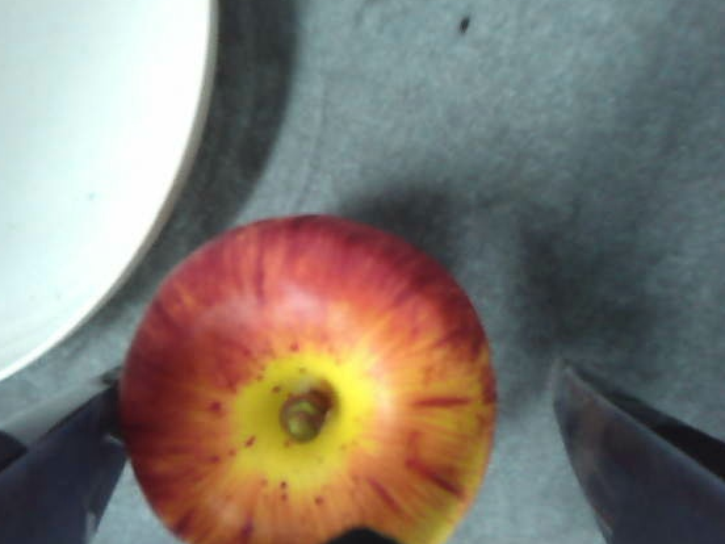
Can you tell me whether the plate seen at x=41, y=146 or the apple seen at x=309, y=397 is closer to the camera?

The apple.

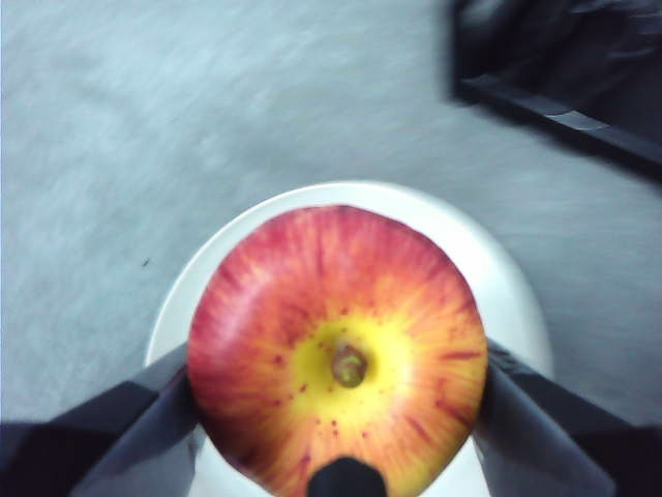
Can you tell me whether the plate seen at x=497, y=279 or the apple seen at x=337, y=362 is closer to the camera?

The apple.

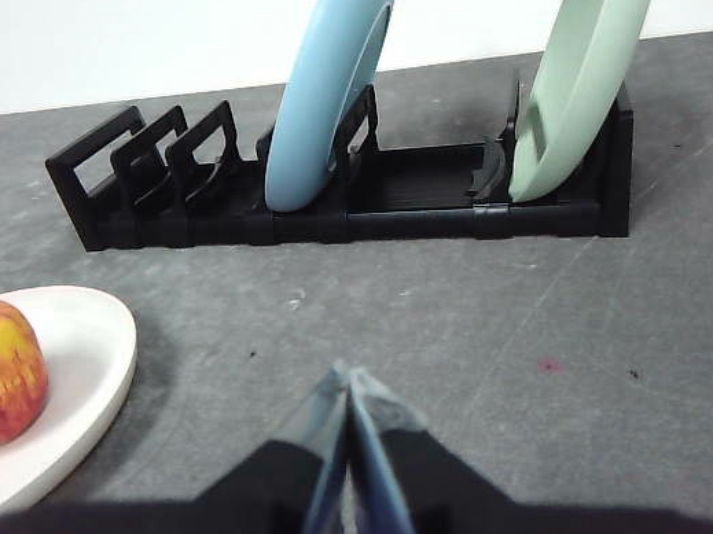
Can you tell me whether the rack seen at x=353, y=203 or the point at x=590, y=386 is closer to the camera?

The point at x=590, y=386.

